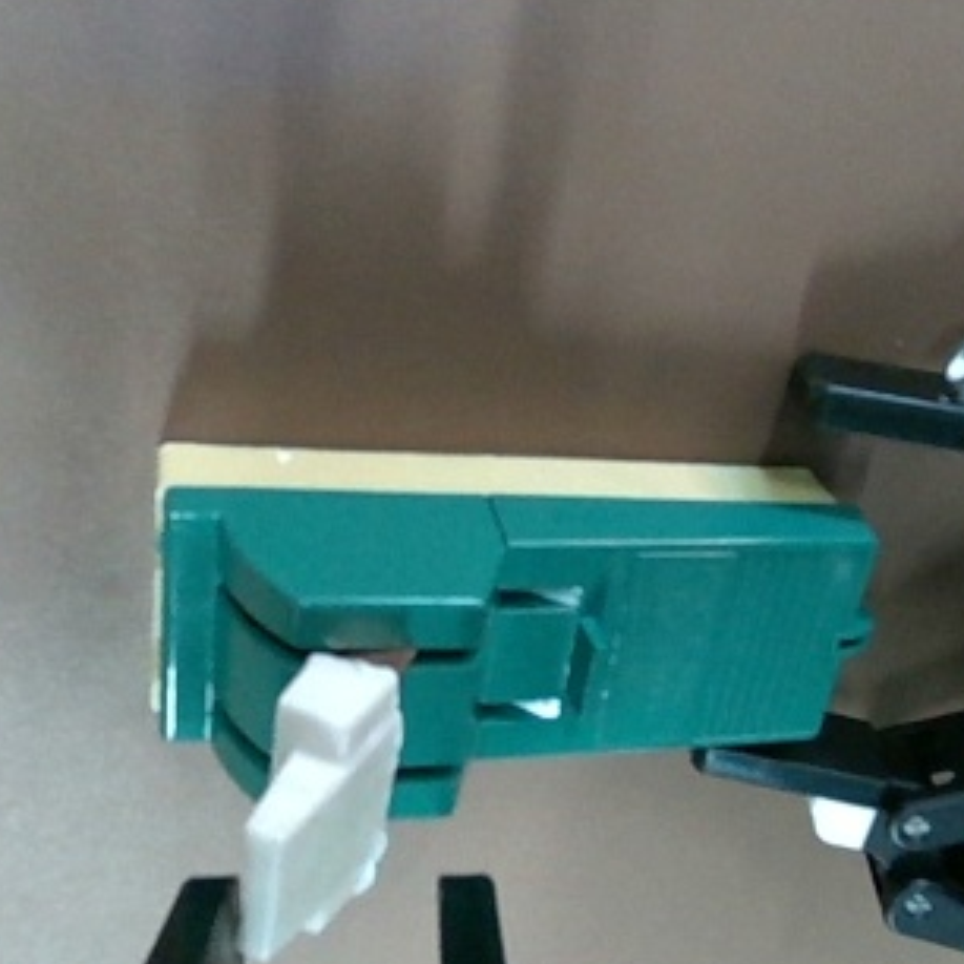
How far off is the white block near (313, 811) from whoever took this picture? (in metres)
Approximately 0.148 m.
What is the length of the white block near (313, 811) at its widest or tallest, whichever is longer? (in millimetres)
36 mm.
